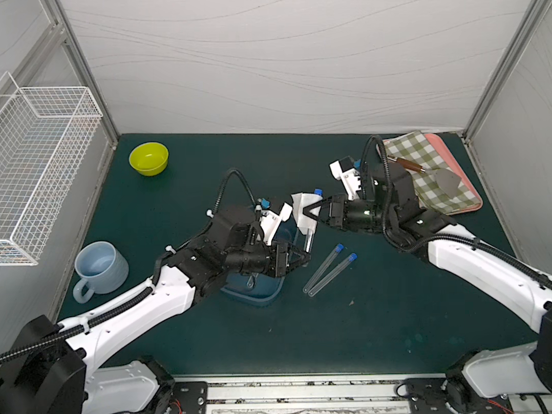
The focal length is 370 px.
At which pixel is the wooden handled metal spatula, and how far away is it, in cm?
(449, 180), 110.4 cm
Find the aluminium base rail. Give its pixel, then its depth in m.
(263, 401), 0.765 m
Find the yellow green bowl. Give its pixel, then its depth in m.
(150, 158), 1.140 m
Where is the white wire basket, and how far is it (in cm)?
(0, 191), 70.0 cm
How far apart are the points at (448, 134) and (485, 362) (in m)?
0.821
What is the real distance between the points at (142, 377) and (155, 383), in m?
0.027
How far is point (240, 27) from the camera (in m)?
0.973
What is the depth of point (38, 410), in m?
0.402
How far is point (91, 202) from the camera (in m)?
1.126
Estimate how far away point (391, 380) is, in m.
0.787
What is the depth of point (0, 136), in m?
0.717
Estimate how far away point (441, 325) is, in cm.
84.8
